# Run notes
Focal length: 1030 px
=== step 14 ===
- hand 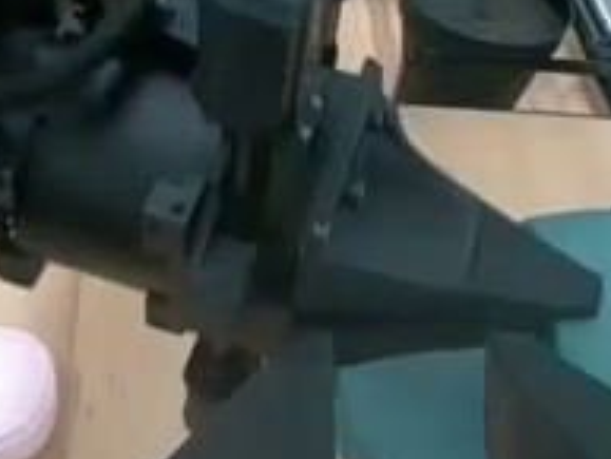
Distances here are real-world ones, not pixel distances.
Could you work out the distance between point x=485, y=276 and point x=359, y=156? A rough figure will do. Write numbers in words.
forty-one millimetres
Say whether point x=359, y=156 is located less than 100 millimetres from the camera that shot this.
no
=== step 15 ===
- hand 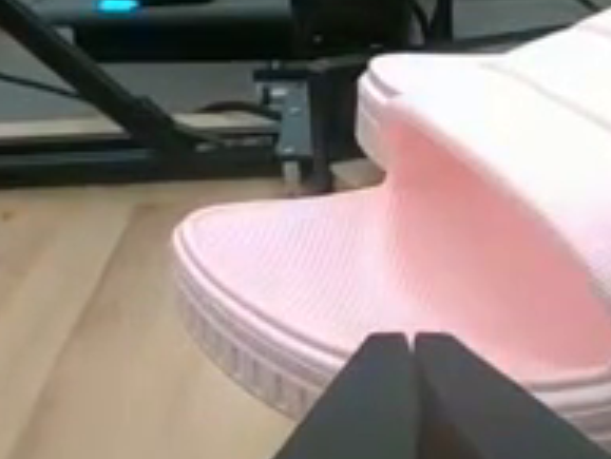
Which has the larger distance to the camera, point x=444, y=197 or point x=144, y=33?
point x=144, y=33
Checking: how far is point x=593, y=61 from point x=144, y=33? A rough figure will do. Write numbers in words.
nine hundred forty-four millimetres
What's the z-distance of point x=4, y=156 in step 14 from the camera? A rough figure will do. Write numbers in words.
two hundred thirty-nine millimetres
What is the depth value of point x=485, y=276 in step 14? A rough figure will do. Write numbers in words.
two hundred forty-two millimetres
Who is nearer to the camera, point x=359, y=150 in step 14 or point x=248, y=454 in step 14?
point x=248, y=454 in step 14
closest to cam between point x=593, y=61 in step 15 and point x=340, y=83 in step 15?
point x=593, y=61 in step 15
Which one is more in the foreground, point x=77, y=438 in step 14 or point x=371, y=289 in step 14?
point x=371, y=289 in step 14
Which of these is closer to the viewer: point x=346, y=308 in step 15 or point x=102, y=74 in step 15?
point x=346, y=308 in step 15
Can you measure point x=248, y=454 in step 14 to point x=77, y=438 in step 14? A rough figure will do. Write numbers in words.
four hundred sixty-six millimetres
